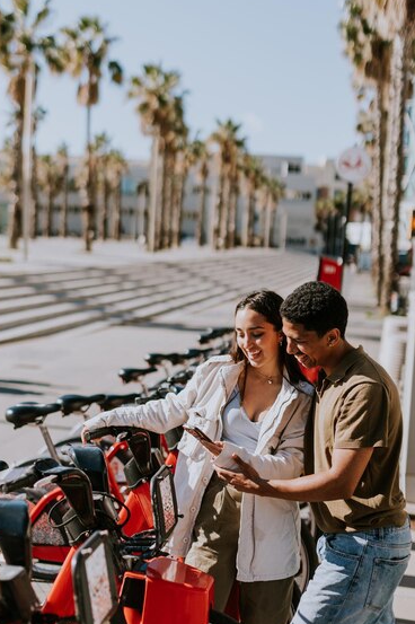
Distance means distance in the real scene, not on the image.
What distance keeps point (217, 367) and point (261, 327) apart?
0.86 ft

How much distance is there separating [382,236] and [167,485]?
25066mm

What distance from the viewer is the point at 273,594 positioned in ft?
10.5

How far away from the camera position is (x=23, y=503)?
2.21m

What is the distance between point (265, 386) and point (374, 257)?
107 ft

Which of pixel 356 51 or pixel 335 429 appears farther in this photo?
pixel 356 51

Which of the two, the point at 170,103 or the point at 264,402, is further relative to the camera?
the point at 170,103

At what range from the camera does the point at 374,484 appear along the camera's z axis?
8.91 feet

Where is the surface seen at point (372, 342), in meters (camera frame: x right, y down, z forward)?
(3.86, 0.71, 19.90)

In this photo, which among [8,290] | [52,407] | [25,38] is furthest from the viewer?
[25,38]

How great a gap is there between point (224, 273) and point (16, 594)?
43775 mm

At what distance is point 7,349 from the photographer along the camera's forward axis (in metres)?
15.7

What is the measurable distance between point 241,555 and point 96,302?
67.0 feet

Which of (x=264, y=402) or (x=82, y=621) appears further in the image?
(x=264, y=402)

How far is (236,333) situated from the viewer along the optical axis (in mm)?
3449

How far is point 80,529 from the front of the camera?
2.82 meters

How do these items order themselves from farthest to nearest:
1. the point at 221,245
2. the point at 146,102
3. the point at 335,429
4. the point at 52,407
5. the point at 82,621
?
the point at 221,245 > the point at 146,102 > the point at 52,407 > the point at 335,429 > the point at 82,621

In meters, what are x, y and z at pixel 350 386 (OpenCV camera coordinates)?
(0.45, 0.24, 2.69)

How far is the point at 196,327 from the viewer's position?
69.2 ft

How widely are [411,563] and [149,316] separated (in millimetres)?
18060

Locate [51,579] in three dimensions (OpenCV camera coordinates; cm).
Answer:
(-69, 118, 373)

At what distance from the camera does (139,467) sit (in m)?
3.85

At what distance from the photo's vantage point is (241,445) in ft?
10.7
